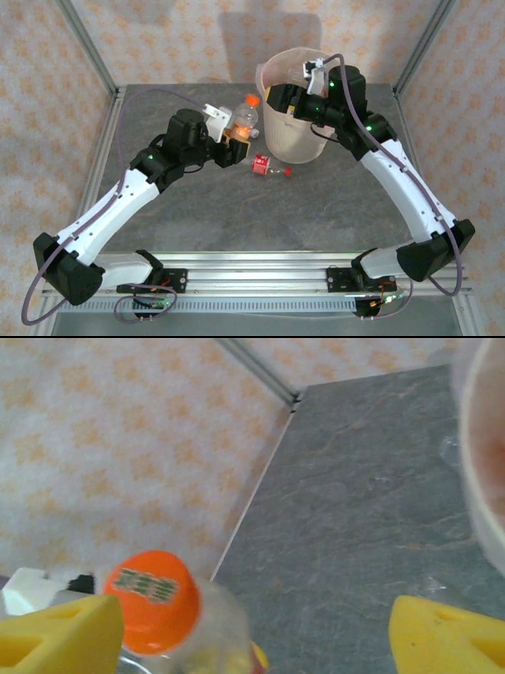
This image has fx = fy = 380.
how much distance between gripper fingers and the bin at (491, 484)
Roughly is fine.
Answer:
5 inches
